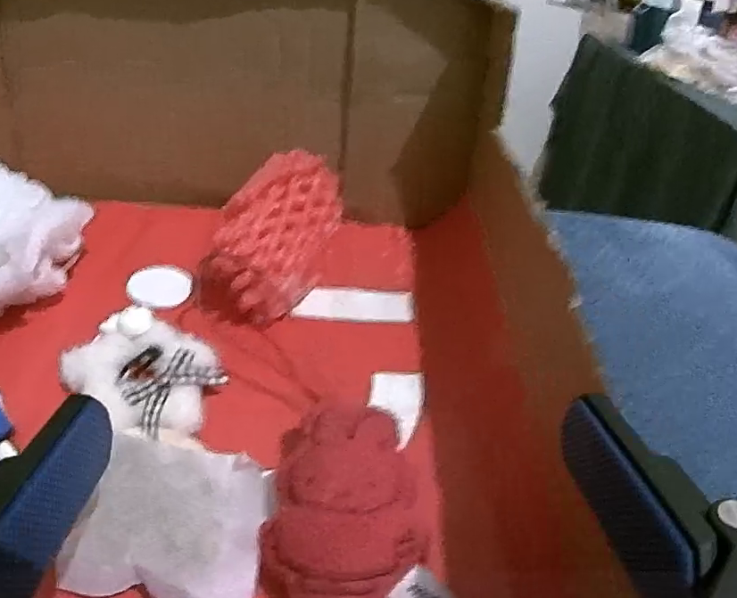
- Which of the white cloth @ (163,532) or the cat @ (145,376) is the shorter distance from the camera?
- The white cloth
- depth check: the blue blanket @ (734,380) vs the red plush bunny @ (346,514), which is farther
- The blue blanket
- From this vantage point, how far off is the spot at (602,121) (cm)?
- About 96.3 centimeters
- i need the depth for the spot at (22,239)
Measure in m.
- About 0.188 meters
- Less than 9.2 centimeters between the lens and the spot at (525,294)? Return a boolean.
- False
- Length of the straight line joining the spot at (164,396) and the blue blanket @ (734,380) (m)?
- About 0.264 meters
